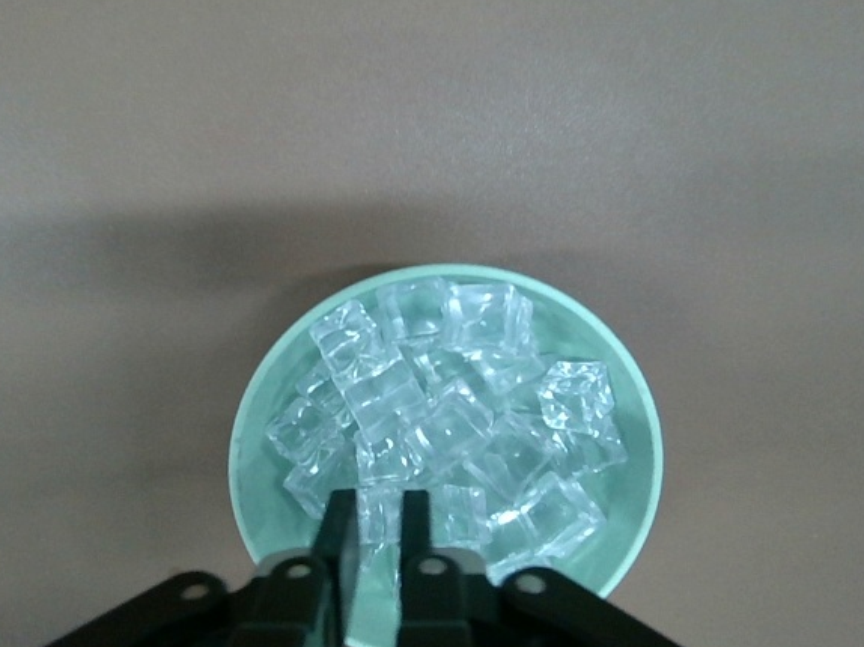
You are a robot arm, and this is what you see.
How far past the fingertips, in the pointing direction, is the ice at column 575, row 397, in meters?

0.030

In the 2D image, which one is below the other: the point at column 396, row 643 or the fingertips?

The point at column 396, row 643.

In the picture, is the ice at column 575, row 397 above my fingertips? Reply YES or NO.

YES.

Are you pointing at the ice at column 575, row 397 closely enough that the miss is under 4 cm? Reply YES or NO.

NO.

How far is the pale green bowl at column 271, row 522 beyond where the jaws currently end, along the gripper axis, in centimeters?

2.3

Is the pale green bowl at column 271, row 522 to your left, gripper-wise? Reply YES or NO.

YES.

